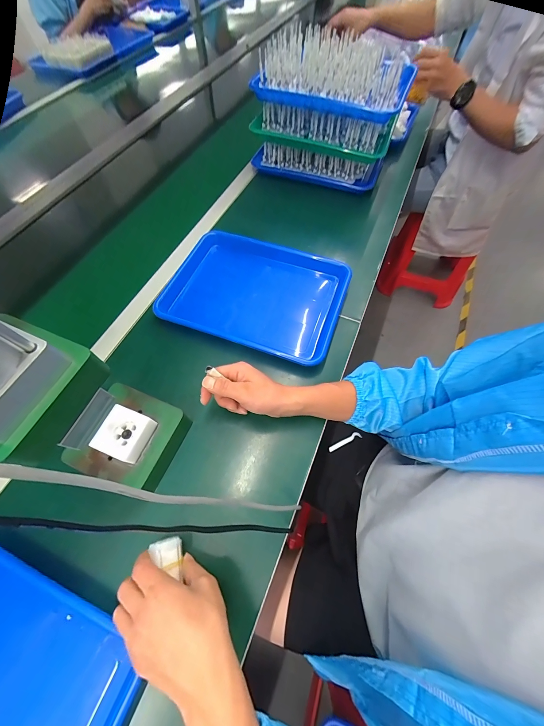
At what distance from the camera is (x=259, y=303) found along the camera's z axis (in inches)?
21.47

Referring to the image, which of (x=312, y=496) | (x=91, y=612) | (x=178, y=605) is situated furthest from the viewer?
(x=312, y=496)

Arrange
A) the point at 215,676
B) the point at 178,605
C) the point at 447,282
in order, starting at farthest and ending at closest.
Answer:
the point at 447,282
the point at 178,605
the point at 215,676

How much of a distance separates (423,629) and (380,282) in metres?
1.44

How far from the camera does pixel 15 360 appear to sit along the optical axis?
18.7 centimetres

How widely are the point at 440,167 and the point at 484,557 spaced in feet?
4.20

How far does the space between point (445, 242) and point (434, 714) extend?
136.8cm

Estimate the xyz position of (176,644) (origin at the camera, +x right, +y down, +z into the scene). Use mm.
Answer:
(-86, 254, 246)

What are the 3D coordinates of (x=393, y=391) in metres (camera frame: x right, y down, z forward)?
(0.176, 0.041, 0.396)

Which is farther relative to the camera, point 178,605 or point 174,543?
point 174,543

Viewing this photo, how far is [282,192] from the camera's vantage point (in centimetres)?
80.4

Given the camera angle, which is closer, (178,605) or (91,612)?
(178,605)

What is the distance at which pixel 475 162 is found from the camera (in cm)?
84.5

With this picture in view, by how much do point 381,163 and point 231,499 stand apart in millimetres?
937

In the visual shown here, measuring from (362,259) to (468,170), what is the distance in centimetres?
43.1

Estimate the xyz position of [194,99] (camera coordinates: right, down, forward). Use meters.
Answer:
(-0.523, -1.773, 1.839)

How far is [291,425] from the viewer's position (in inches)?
16.77

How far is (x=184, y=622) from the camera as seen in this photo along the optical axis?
256 millimetres

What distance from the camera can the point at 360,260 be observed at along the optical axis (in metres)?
0.97

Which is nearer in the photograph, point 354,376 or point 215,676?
point 215,676

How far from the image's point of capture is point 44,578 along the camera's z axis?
32.6 cm

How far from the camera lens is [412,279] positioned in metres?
1.37

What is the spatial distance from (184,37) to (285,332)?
2.40 m
